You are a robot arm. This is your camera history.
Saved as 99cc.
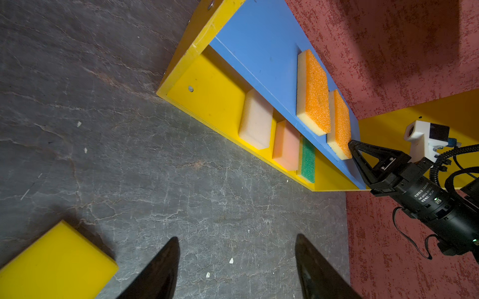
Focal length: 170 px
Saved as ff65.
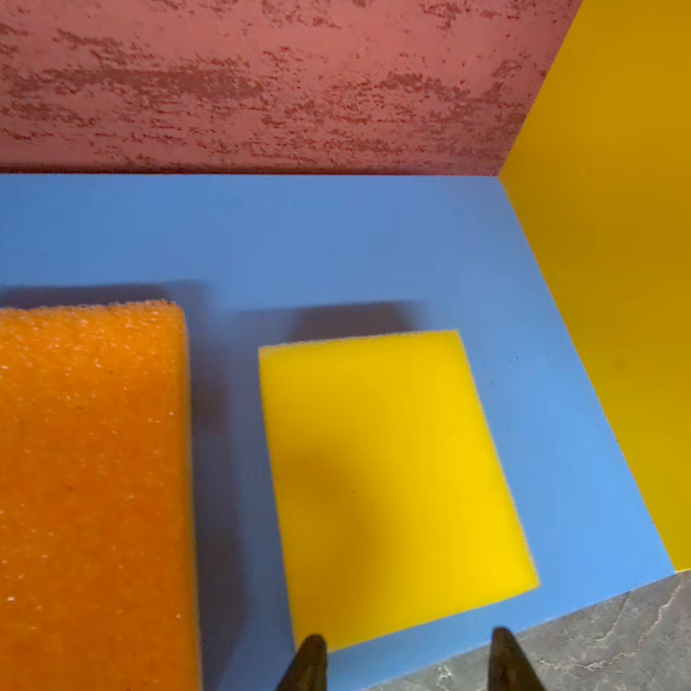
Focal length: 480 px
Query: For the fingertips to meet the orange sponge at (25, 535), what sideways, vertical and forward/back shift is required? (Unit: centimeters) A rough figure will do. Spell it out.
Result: Ten centimetres to the left, zero centimetres up, three centimetres forward.
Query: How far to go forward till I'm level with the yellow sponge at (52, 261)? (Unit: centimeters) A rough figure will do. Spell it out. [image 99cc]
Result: Three centimetres.
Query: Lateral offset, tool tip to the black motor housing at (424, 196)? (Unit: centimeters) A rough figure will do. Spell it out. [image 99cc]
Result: Twenty-nine centimetres to the right.
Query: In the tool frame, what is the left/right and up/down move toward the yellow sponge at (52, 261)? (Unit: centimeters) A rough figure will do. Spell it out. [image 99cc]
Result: Sixteen centimetres to the left, six centimetres down.
